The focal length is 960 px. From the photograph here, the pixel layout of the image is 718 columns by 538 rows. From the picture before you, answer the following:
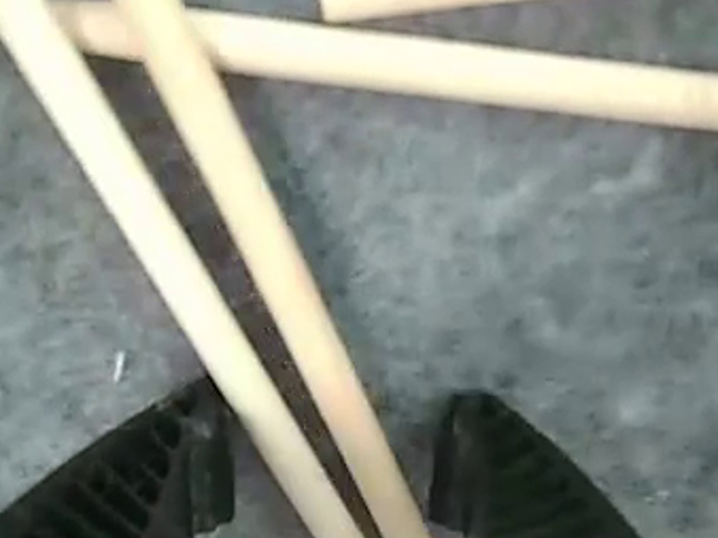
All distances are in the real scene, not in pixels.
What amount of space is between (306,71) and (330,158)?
0.035 ft

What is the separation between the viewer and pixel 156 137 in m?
0.101

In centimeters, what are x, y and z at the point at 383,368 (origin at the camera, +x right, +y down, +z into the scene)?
(0.3, 1.2, 11.4)

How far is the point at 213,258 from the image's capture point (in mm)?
108

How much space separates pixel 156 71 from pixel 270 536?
6.4 cm

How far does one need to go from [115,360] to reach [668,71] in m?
0.069

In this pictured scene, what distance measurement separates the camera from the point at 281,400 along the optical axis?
0.116 meters

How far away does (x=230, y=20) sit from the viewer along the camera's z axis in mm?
93

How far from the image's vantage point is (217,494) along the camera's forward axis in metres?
0.116

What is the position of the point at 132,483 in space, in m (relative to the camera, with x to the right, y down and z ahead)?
(-0.025, 0.024, 0.105)

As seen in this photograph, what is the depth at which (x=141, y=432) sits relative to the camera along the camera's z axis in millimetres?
110

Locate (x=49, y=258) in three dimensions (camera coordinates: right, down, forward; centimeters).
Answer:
(-3.5, -0.1, 10.6)

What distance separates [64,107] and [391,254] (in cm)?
3.8

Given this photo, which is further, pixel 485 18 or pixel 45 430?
pixel 45 430

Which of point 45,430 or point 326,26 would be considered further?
point 45,430

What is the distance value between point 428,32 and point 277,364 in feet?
0.143

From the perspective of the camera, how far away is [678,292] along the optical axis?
0.364 feet

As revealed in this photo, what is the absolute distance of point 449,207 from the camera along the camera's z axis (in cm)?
10.5

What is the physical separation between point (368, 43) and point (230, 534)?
2.68 inches

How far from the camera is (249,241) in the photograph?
10.3cm
